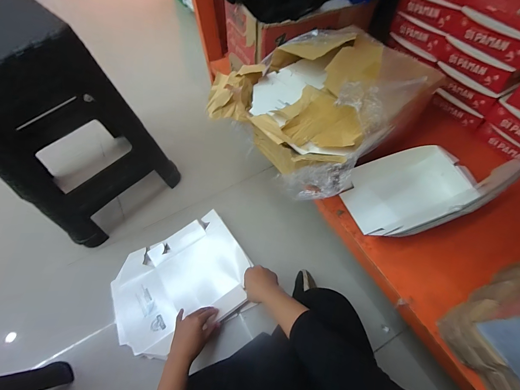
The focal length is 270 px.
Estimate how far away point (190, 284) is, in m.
0.709
